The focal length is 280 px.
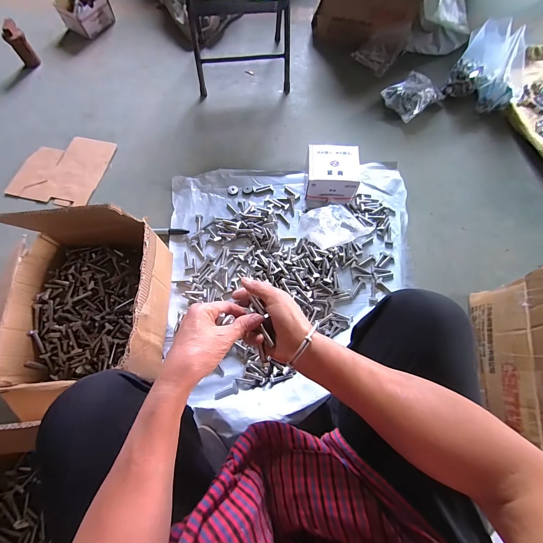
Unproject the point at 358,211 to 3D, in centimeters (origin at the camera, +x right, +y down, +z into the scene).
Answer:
(25.8, -17.9, 81.7)

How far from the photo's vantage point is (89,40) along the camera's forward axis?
1.12 m

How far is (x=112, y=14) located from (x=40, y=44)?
0.32 m

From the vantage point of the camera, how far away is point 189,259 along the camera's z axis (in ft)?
2.50

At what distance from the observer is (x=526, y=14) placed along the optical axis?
1140 millimetres

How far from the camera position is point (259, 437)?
0.34 m

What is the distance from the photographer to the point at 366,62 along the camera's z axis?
3.438 feet

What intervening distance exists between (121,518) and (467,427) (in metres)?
0.31

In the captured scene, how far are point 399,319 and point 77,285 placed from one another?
67.2 cm

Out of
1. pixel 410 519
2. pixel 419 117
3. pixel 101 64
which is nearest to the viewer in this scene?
pixel 410 519

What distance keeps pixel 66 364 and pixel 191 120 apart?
0.83 metres

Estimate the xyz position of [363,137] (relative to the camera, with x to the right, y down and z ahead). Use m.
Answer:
(0.318, -0.461, 0.945)

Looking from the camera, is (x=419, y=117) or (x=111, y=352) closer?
(x=111, y=352)

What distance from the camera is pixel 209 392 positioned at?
642 millimetres

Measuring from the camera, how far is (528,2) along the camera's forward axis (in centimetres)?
117.6

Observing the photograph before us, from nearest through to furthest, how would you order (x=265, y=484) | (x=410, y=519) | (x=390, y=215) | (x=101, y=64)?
(x=410, y=519) < (x=265, y=484) < (x=390, y=215) < (x=101, y=64)

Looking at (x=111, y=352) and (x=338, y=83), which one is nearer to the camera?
(x=111, y=352)

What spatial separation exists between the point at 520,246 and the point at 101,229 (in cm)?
109.3

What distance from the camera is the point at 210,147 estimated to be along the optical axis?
0.91 metres

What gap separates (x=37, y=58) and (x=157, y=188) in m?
0.82

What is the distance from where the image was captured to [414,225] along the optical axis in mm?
818

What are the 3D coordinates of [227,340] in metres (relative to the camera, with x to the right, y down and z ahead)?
(-0.047, 0.075, 0.300)

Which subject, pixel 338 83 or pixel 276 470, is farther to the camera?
pixel 338 83
